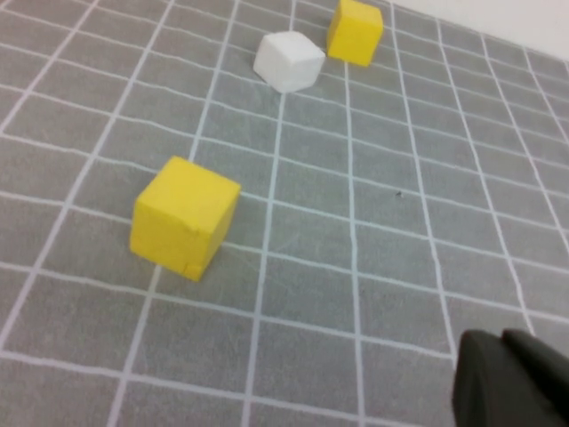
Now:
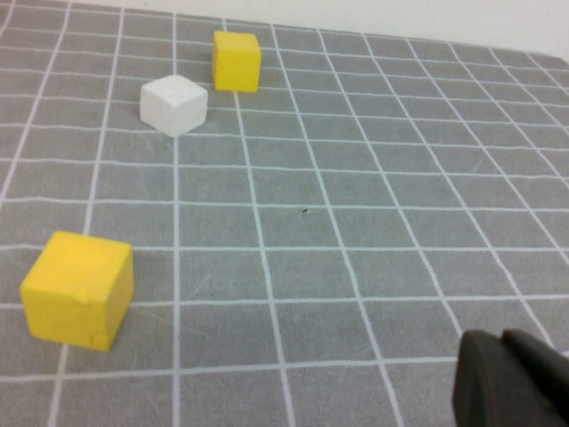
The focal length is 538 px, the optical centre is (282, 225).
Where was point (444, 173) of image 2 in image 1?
[544, 189]
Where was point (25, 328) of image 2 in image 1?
[124, 241]
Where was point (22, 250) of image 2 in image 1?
[130, 168]
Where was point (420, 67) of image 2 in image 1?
[533, 79]
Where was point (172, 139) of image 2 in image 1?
[279, 94]
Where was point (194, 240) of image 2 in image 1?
[288, 197]
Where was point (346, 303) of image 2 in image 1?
[427, 293]
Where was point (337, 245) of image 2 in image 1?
[426, 234]
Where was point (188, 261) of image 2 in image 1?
[280, 216]
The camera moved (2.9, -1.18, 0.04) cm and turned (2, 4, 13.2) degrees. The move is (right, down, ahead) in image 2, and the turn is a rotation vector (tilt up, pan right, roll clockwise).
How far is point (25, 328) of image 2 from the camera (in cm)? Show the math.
In image 1: (124, 241)
Lens distortion: small
Without the rotation = (124, 241) rotated by (-2, -4, -13.2) degrees = (92, 301)
Disparity in x = 92 - 25 = 67 px
Pixels from centre = 92 - 282 = -190 px
Depth = (focal length · move right - pixels from centre · move ahead) / disparity = (538 · 2.9 - (-190) · 0.04) / 67 = (1560.2 - (-7.6)) / 67 = 1567.8 / 67 = 23.4 cm
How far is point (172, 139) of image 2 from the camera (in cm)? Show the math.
In image 1: (279, 94)
Lens distortion: small
Without the rotation = (279, 94) rotated by (-2, -4, -13.2) degrees = (214, 121)
Disparity in x = 214 - 172 = 42 px
Pixels from centre = 214 - 282 = -68 px
Depth = (focal length · move right - pixels from centre · move ahead) / disparity = (538 · 2.9 - (-68) · 0.04) / 42 = (1560.2 - (-2.72)) / 42 = 1562.92 / 42 = 37.2 cm
